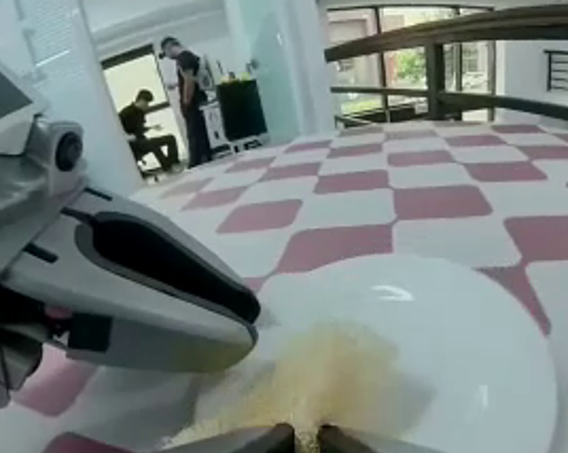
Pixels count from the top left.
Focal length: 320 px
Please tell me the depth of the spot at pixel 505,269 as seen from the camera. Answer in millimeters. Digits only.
171

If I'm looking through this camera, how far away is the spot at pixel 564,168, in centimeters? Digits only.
28.1

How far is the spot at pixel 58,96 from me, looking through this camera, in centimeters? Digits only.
124.1

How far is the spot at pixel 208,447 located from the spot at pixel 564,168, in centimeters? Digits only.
41.6

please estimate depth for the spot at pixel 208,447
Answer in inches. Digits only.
3.2

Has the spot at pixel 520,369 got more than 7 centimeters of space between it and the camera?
yes

